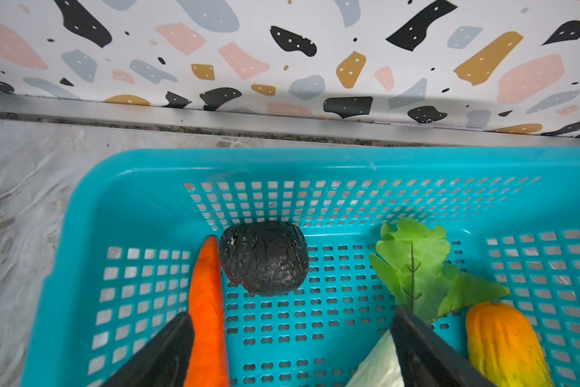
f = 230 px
If this photo were cut into a left photo and a right photo, which one, left or right, would the teal basket at (78, 228) mostly fit into? -> left
With x increasing rightward, is the step dx from the image centre to the teal basket at (78, 228) positive? -> no
